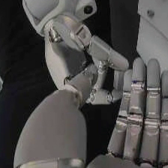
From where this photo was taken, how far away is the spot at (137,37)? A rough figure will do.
approx. 30 cm
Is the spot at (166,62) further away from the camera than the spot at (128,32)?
no
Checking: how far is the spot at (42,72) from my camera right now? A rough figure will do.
approx. 134 cm
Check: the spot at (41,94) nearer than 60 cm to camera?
no
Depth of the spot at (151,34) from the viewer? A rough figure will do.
approx. 21 cm
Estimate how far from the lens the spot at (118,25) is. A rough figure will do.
approx. 47 cm
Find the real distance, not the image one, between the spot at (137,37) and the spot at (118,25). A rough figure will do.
approx. 20 cm
